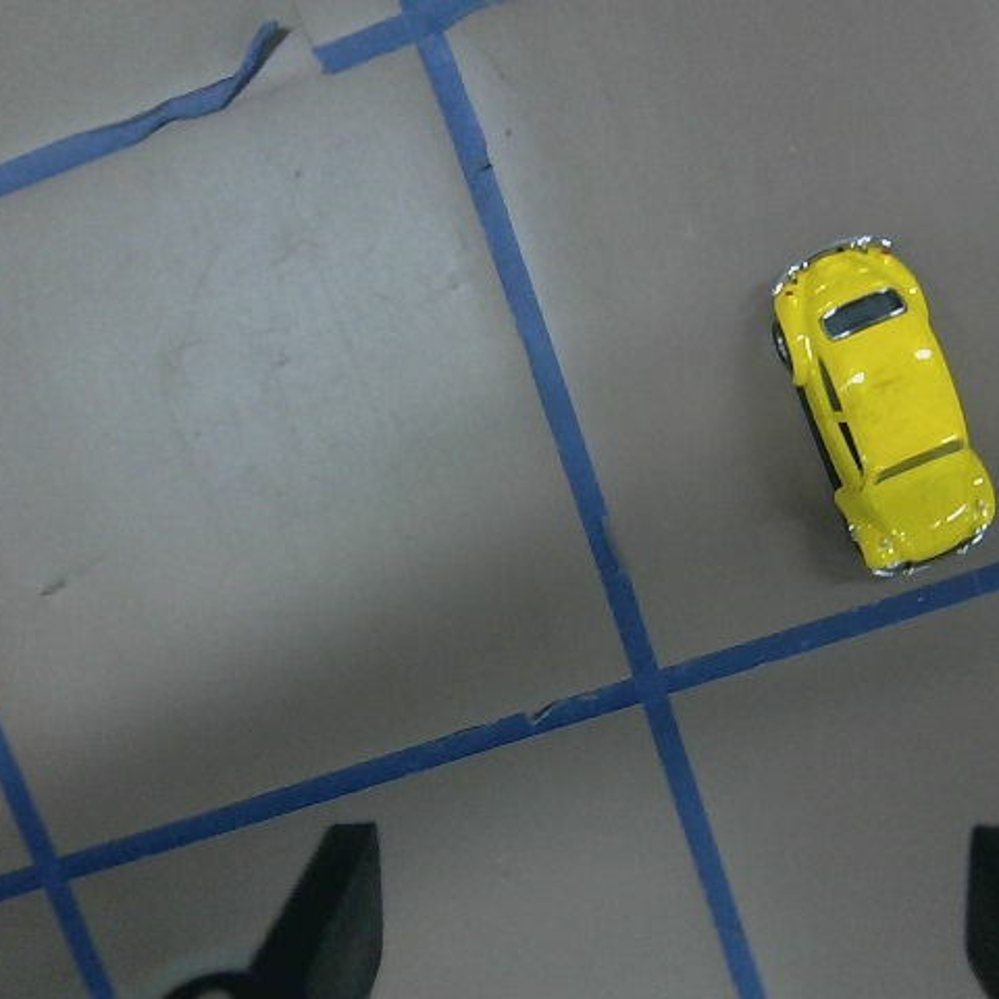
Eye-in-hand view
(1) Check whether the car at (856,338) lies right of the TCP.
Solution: Yes.
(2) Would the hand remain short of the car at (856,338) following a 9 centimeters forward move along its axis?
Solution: Yes.
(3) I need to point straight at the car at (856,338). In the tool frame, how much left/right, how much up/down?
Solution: Right by 7.1 centimeters; up by 9.4 centimeters.
